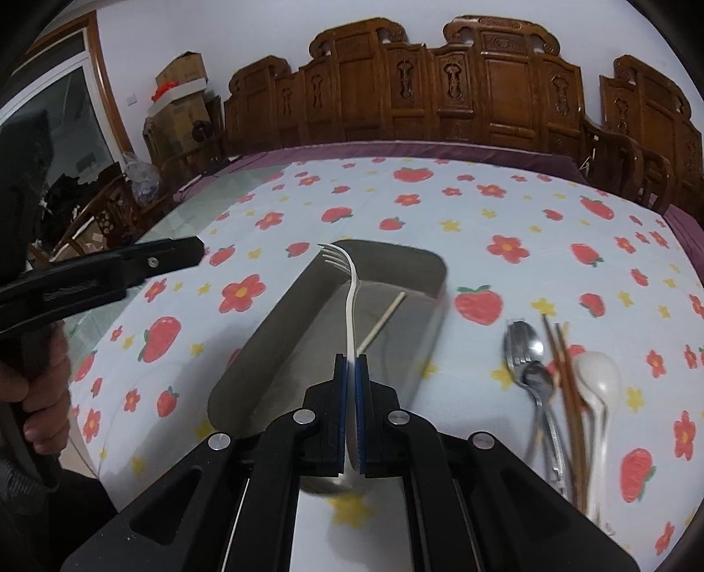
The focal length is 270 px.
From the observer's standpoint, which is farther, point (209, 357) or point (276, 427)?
point (209, 357)

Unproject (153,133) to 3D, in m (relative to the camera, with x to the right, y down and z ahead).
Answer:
(-1.371, -1.139, 1.250)

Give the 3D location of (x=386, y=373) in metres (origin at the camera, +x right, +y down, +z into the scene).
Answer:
(0.030, 0.063, 0.216)

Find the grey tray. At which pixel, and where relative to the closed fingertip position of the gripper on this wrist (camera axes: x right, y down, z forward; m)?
[264, 326], offset (-0.070, -0.013, 0.080)

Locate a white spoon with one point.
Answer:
(596,374)

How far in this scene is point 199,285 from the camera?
365 millimetres

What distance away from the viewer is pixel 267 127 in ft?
4.54

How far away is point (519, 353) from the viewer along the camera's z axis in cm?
18.9

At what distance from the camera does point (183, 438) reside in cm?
19.7

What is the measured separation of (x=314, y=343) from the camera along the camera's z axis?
0.825ft

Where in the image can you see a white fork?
(351, 304)

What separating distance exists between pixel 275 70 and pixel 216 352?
1676mm

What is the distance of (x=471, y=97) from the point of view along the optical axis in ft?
2.74

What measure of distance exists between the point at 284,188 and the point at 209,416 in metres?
0.53

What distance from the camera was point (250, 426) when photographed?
0.652 ft

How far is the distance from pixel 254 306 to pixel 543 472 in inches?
13.03

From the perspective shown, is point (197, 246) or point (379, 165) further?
point (379, 165)

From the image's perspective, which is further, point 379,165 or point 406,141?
point 406,141

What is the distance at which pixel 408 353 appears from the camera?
0.737 ft

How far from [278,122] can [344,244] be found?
1517 millimetres
